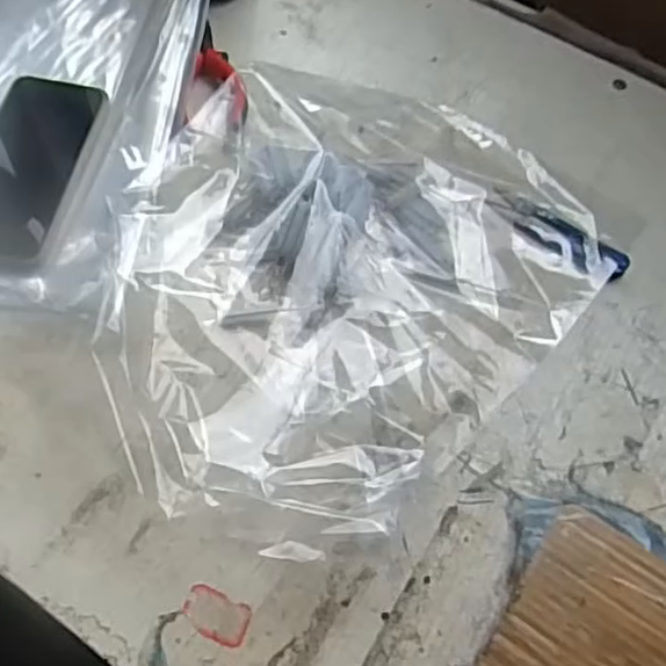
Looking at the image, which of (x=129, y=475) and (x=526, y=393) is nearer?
(x=129, y=475)

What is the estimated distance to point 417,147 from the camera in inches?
22.87

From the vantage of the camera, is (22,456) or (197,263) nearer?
(22,456)

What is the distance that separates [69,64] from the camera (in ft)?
1.914

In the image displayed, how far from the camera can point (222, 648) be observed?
15.97 inches

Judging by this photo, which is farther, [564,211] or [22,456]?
[564,211]

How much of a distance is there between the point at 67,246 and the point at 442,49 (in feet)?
1.162

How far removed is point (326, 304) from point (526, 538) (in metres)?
0.181

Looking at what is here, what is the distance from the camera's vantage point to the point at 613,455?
0.487m

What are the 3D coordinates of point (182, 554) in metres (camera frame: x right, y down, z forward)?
(-0.086, 0.125, 0.425)

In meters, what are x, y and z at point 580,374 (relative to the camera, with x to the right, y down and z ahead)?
(0.156, 0.026, 0.509)

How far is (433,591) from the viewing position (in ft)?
1.425

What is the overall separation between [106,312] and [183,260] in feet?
0.215

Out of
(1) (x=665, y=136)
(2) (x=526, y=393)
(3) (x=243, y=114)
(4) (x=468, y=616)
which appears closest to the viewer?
(4) (x=468, y=616)

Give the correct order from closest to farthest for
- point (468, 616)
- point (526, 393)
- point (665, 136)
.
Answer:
point (468, 616), point (526, 393), point (665, 136)

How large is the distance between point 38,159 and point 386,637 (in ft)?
1.293

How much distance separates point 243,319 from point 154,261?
2.79 inches

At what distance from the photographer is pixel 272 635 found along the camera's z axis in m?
0.412

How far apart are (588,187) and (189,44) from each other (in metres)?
0.319

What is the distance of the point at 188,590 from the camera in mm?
417

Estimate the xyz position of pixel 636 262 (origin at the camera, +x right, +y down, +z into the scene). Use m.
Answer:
(0.206, -0.049, 0.552)

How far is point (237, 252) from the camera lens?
0.503m

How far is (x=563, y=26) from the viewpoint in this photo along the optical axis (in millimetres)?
659
